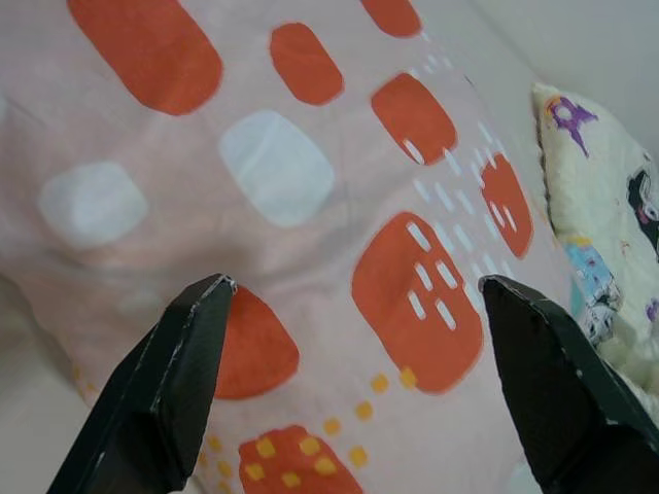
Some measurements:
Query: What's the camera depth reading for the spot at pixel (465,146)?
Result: Around 0.296 meters.
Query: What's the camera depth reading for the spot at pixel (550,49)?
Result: Around 0.862 meters.
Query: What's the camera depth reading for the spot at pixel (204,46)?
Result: Around 0.220 meters.
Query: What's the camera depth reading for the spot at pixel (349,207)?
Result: Around 0.235 meters.
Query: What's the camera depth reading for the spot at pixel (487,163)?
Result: Around 0.306 meters.
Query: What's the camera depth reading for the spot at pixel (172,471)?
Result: Around 0.074 meters.
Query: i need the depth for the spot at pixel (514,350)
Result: Around 0.093 meters.
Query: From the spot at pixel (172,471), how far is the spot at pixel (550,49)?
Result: Around 1.022 meters.
